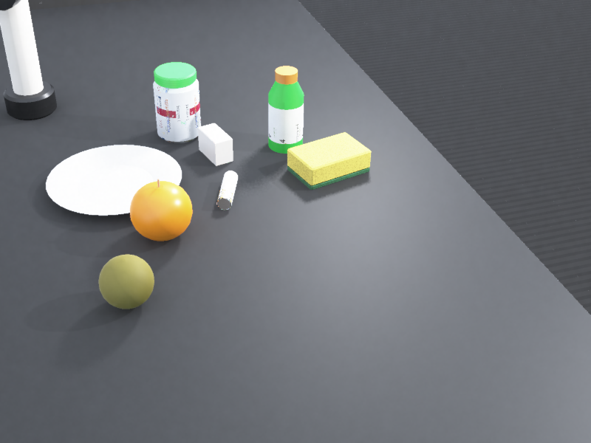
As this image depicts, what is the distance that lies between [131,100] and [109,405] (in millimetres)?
629

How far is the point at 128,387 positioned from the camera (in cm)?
74.8

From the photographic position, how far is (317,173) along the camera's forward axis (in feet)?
3.362

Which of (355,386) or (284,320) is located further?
(284,320)

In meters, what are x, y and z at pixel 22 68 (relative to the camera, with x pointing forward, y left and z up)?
(1.144, 0.392, 0.220)

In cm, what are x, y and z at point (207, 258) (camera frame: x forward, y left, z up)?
(91.3, 10.1, -4.2)

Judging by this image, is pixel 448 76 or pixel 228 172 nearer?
pixel 228 172

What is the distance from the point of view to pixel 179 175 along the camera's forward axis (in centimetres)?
103.3

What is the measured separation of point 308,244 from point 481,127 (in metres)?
2.184

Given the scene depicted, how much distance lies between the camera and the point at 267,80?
1.308 m

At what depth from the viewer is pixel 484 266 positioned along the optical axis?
0.909m

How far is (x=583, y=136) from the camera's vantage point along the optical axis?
293.3cm

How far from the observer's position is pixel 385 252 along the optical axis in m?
0.927

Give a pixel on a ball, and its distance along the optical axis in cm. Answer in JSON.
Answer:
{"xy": [126, 281], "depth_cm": 80.4}

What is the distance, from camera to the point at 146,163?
106.7 cm

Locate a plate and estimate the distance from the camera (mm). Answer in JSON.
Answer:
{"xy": [108, 178], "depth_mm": 1043}

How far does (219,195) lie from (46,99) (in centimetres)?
35.8

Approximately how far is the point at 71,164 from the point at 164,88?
0.161 m

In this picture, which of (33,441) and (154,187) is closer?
(33,441)
